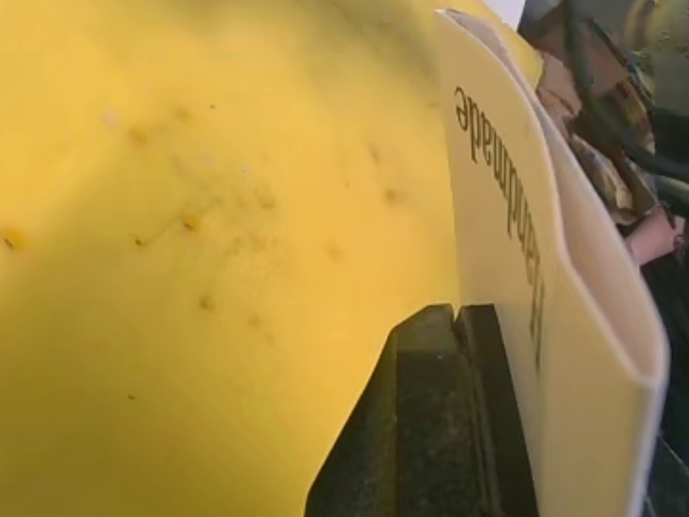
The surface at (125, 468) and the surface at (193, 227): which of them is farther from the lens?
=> surface at (193, 227)
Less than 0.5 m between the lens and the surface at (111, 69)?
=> yep
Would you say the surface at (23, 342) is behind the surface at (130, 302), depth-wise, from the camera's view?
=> nope
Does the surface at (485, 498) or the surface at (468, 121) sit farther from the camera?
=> surface at (468, 121)
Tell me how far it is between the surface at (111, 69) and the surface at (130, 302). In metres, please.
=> 0.064
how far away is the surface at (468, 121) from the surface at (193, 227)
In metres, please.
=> 0.104
